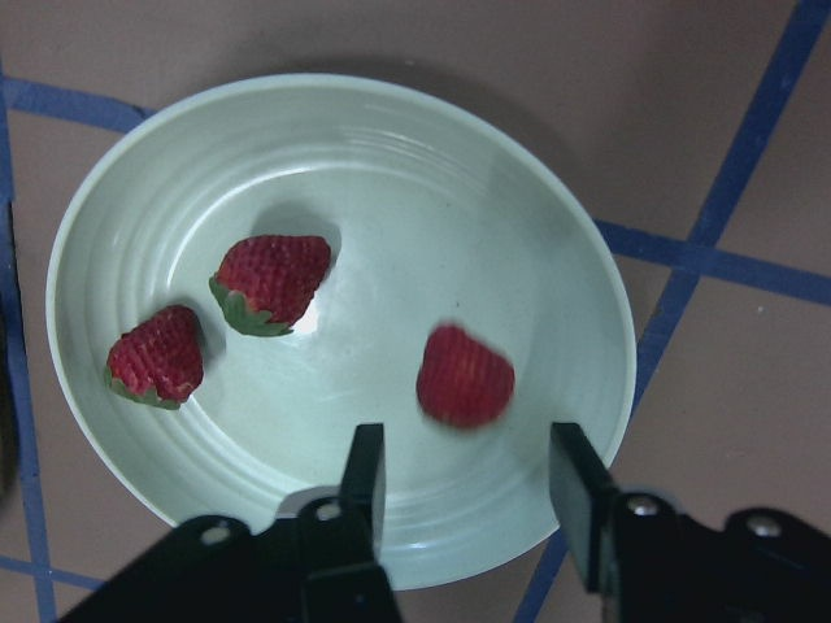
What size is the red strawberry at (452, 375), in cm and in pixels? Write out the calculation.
Physical size ≈ 3.4 cm
Opposite edges: (423, 358), (504, 406)
Apparent size = √((504 - 423)² + (406 - 358)²) = 94 px
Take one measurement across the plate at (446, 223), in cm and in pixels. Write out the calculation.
Physical size ≈ 19.1 cm
Opposite edges: (56, 239), (630, 404)
Apparent size = √((630 - 56)² + (404 - 239)²) = 597 px
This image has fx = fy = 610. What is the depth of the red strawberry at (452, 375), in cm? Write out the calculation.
Depth = focal length · physical size / apparent size = 610 · 3.4 / 94 = 22.1 cm
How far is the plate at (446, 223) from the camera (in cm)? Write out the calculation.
Depth = focal length · physical size / apparent size = 610 · 19.1 / 597 = 19.5 cm
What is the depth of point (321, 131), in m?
0.180
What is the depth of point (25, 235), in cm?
22.1
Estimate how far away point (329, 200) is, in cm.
19.7
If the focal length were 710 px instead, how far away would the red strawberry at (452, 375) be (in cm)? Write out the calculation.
Depth = focal length · physical size / apparent size = 710 · 3.4 / 94 = 25.7 cm
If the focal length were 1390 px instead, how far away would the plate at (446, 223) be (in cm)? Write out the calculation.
Depth = focal length · physical size / apparent size = 1390 · 19.1 / 597 = 44.5 cm
